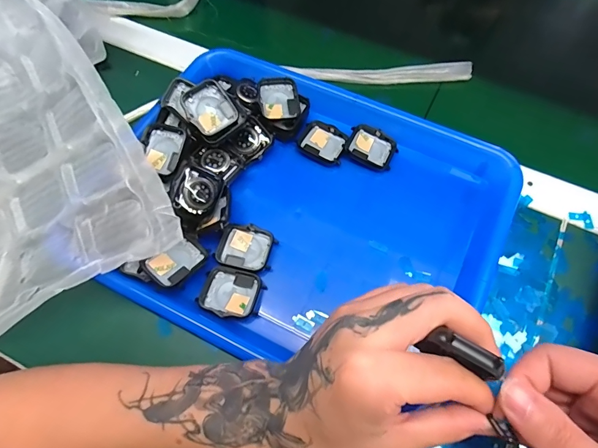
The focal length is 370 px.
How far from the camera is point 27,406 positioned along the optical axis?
0.247 meters

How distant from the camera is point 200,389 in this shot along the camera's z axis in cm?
22.1

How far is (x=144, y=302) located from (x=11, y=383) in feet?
0.290

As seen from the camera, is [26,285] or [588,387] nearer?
[588,387]

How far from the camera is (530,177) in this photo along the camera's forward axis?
1.084 ft

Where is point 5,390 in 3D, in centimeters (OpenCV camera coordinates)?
(-18.4, 10.6, 25.3)

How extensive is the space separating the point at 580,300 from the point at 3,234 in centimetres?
47.6

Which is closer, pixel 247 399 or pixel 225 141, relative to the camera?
pixel 247 399

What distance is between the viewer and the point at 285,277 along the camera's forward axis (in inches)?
12.34

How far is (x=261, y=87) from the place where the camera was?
35.4 centimetres

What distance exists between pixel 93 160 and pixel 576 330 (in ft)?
1.321

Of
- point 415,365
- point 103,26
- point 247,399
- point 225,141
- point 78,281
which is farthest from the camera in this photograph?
point 103,26

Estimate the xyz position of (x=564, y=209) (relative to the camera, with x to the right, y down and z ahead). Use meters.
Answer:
(0.240, -0.014, 0.313)

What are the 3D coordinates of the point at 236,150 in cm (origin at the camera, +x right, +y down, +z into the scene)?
(-5.6, -6.8, 34.4)

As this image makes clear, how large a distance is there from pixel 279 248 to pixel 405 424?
178 millimetres

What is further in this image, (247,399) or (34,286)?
(34,286)

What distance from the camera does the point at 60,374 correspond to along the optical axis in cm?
26.0

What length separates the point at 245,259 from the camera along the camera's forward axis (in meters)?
0.315

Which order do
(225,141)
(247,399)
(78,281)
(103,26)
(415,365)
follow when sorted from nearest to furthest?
(415,365), (247,399), (78,281), (225,141), (103,26)

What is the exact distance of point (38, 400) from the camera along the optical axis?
250 millimetres

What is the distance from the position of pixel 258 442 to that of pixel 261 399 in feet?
0.068

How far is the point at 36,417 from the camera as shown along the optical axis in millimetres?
244

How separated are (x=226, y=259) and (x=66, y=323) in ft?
0.421
